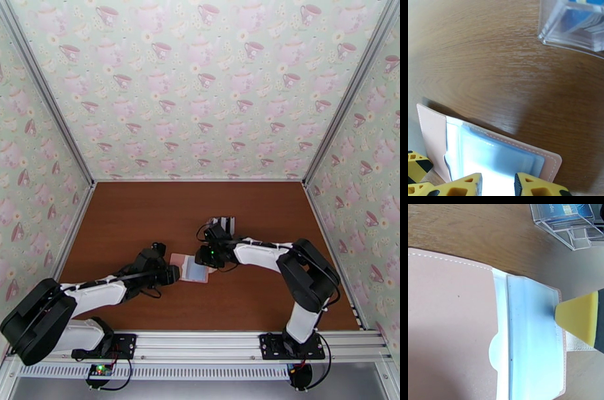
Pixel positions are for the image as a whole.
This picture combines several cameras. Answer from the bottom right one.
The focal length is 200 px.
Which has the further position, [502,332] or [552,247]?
[552,247]

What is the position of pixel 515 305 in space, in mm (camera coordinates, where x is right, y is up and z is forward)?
(7, -2, 138)

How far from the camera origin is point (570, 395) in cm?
19.6

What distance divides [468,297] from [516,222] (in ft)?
0.29

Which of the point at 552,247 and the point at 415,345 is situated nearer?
the point at 415,345

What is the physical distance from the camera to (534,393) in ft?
0.47

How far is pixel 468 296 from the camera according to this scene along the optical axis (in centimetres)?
11.1

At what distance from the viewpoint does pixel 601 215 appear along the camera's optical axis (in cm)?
15.5

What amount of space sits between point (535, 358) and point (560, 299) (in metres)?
0.07

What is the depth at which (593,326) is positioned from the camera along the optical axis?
0.12 metres

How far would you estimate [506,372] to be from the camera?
0.410 feet

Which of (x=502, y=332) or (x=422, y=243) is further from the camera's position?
(x=502, y=332)

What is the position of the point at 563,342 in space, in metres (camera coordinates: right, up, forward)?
(0.058, -0.038, 0.186)

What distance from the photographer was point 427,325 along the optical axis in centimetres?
9.1

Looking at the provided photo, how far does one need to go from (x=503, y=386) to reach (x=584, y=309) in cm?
7.4

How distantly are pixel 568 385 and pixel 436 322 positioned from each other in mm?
165

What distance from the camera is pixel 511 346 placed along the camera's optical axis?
0.429 ft

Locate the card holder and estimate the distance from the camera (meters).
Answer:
(444, 348), 0.096 meters
